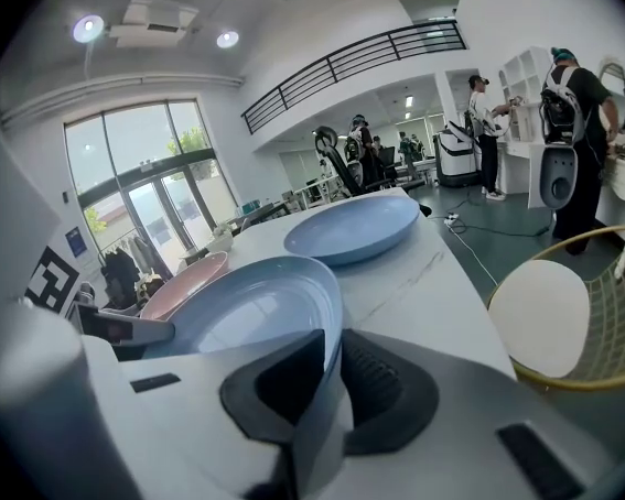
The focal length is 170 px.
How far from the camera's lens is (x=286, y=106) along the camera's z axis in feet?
11.98

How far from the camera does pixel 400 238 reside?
0.658ft

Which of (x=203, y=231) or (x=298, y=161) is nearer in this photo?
(x=203, y=231)

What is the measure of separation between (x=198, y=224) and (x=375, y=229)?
4562 millimetres

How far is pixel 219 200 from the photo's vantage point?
13.809 ft

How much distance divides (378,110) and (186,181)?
568.0 cm

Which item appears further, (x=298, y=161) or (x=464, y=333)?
(x=298, y=161)

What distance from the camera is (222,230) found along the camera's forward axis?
129.4 centimetres

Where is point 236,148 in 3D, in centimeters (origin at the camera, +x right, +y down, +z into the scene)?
(-229.3, -295.9, 430.3)

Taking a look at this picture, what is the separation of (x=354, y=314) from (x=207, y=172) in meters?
5.19

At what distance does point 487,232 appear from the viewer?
3.377 ft

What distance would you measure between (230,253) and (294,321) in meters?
0.45

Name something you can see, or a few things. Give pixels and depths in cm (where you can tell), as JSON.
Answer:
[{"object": "wire chair", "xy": [595, 315]}, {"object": "pink plate", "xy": [184, 282], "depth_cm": 41.7}]

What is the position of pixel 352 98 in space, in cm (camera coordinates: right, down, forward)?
(77.9, -340.0, 287.3)

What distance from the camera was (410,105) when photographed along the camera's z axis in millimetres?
3528

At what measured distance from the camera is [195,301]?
0.576 feet

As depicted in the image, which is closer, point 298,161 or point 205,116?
point 205,116

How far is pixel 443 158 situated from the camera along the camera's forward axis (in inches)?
85.74
